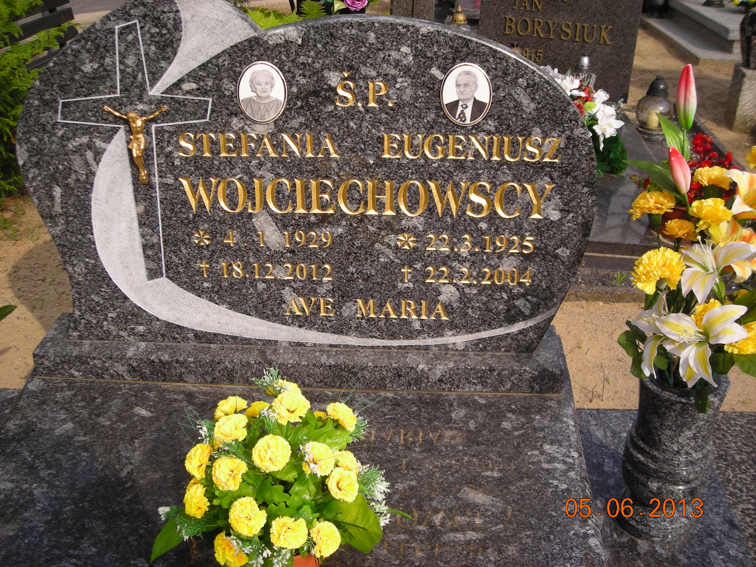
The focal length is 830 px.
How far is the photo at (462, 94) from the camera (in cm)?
129.0
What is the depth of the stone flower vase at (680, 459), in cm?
137.1
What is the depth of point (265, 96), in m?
1.302
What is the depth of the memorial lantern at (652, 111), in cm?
334.0
